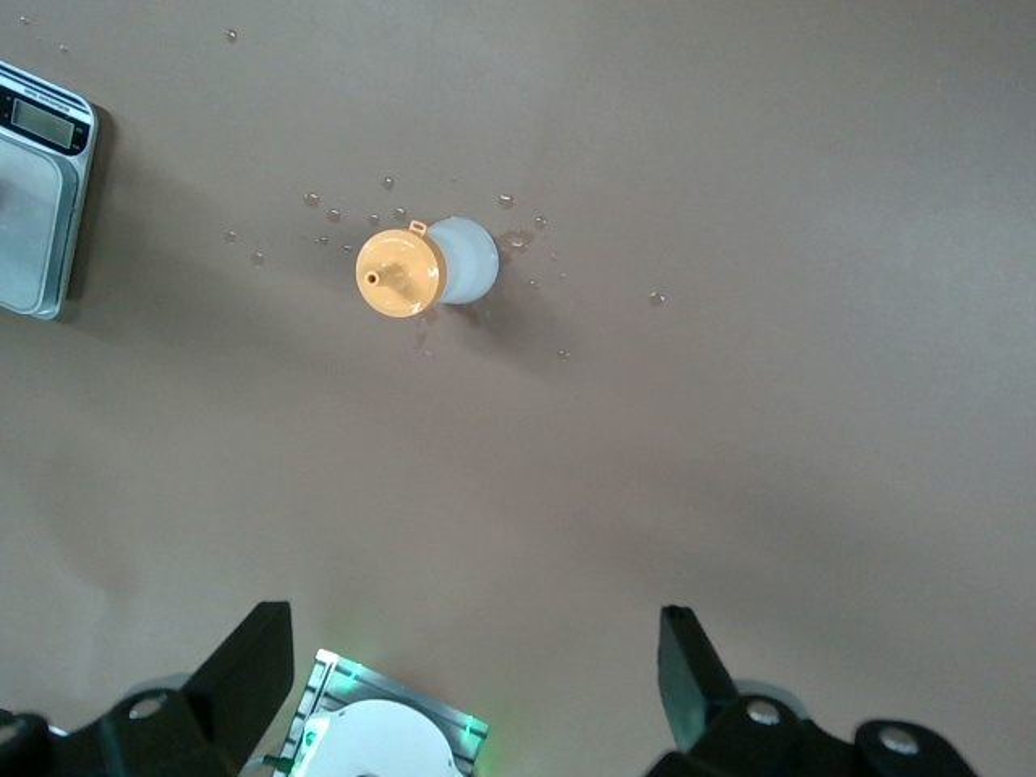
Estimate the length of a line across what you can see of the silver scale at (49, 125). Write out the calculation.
True span ≈ 20.0 cm
Edge pixels: (48, 83), (48, 318)
Apparent span = 318 - 83 = 235 px
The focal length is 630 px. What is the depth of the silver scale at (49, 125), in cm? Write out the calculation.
Distance from the camera = focal length * true span / apparent span = 630 * 20.0 / 235 = 53.6 cm
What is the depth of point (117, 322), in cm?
59.0
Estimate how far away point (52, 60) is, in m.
0.535
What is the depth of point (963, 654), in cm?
55.6
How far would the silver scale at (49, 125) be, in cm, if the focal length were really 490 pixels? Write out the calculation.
Distance from the camera = focal length * true span / apparent span = 490 * 20.0 / 235 = 41.7 cm
